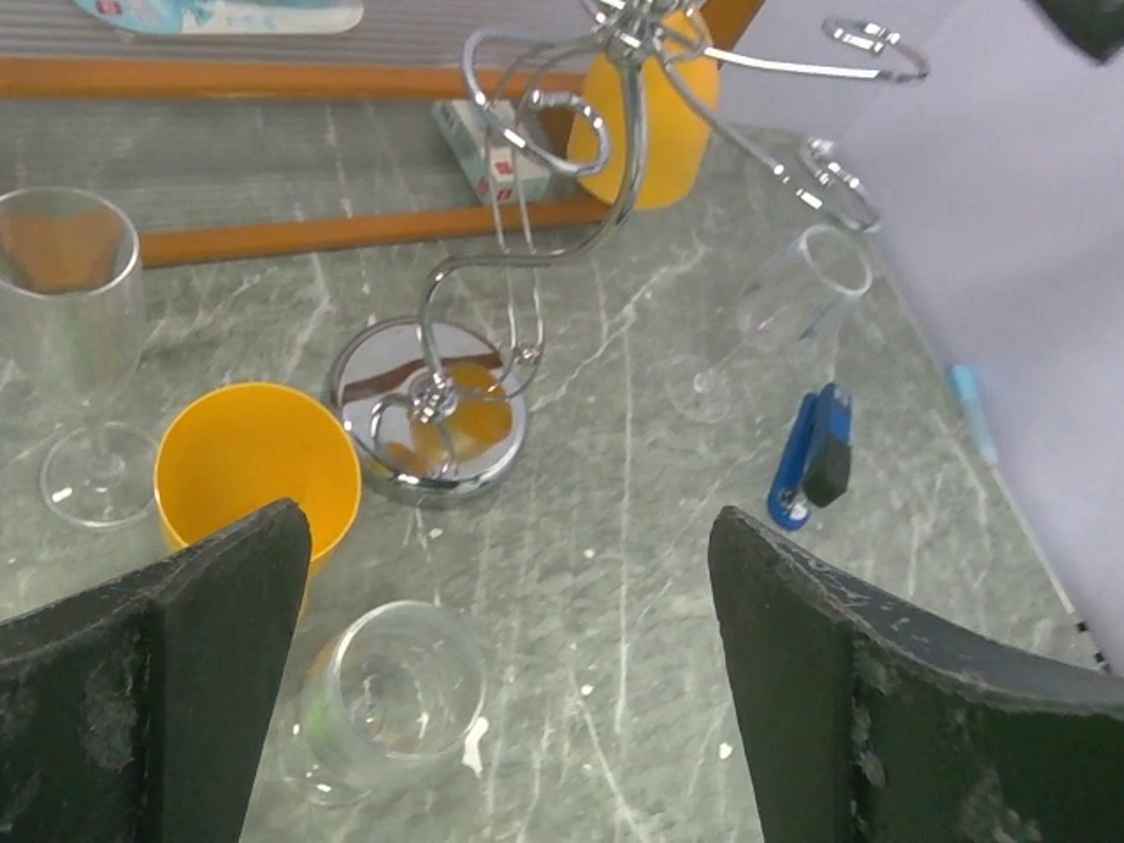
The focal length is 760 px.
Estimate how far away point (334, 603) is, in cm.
45.8
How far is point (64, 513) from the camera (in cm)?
42.5
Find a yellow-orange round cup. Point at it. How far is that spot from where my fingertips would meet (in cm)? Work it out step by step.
Where the fingertips would meet: at (507, 515), depth ≈ 14.9 cm
Yellow-orange round cup: at (253, 462), depth ≈ 35.9 cm
Ahead = object depth - fingertip depth = 35.9 - 14.9 = 21.0 cm
Right of the fingertips ≈ -12.9 cm
Down from the fingertips ≈ 0.0 cm
Total distance = sqrt(ahead^2 + right^2 + down^2) = sqrt(21.0^2 + (-12.9)^2 + 0.0^2) = 24.6 cm
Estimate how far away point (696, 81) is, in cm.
40.0
